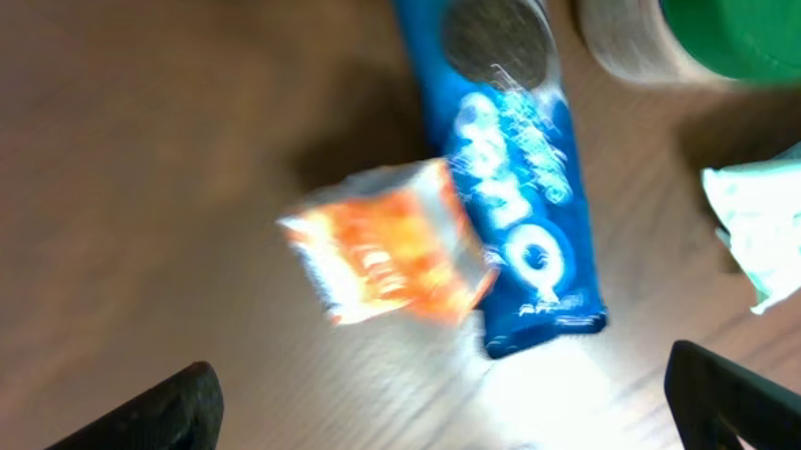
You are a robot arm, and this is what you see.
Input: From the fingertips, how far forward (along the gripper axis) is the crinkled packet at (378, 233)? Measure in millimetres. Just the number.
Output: 84
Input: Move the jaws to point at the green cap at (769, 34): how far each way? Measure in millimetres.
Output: right 94, up 70
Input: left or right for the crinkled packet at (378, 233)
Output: left
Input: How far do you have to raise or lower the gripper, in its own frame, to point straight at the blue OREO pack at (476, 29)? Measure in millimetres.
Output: up 71
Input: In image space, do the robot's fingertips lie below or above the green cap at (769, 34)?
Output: below
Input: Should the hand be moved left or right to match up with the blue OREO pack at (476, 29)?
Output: right
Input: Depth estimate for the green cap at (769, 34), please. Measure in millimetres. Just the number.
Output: 122
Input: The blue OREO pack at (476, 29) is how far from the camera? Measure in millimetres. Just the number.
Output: 168
